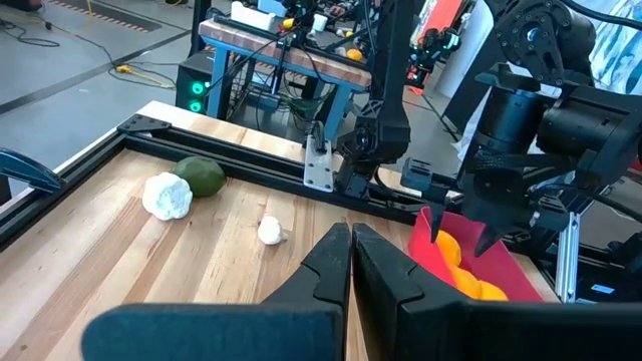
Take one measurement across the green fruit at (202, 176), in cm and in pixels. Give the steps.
Physical size ~ 6.2 cm
Edges: (185, 158), (217, 192)
Size in pixels = sqrt((217 - 185)**2 + (192 - 158)**2) = 47 px
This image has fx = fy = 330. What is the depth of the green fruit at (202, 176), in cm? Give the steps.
Distance from the camera = focal length * physical size / size in pixels = 330 * 6.2 / 47 = 43.5 cm
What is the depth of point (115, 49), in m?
3.110
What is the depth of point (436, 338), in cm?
4.5
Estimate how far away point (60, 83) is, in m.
2.315
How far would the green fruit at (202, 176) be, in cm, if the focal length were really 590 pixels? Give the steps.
Distance from the camera = focal length * physical size / size in pixels = 590 * 6.2 / 47 = 77.8 cm
